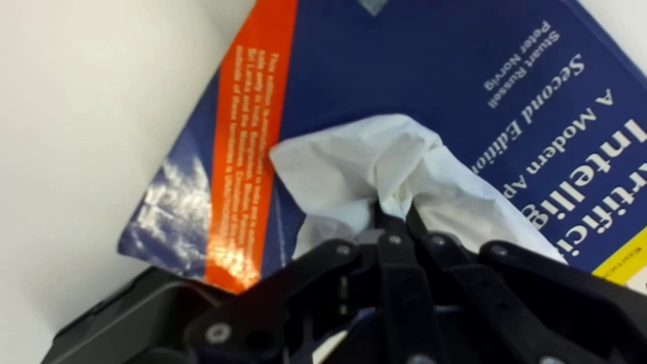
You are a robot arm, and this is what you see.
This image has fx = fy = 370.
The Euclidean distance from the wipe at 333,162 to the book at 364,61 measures 4.1 centimeters.
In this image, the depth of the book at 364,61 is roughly 13.9 centimeters.
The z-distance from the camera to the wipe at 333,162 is 15.1 centimeters.
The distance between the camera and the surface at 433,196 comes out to 15.8 centimeters.
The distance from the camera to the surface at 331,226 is 15.5 centimeters.
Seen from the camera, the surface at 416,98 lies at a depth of 14.8 centimeters.
